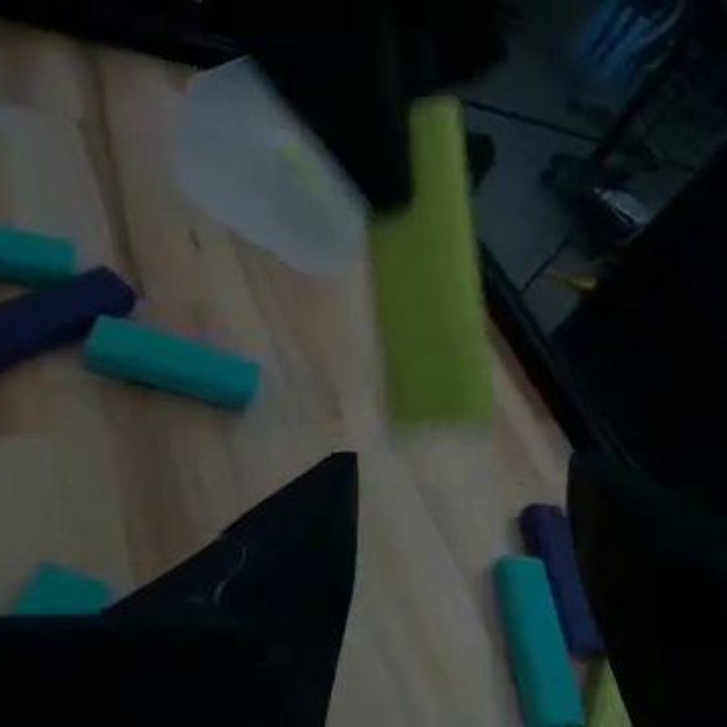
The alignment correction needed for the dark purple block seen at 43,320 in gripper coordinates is 16.3 cm left and 2.2 cm down.
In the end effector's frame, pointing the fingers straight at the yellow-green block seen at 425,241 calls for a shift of 0.5 cm left and 2.9 cm up.
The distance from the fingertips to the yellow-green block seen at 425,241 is 6.8 cm.
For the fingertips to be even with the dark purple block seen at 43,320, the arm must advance 17.1 cm.
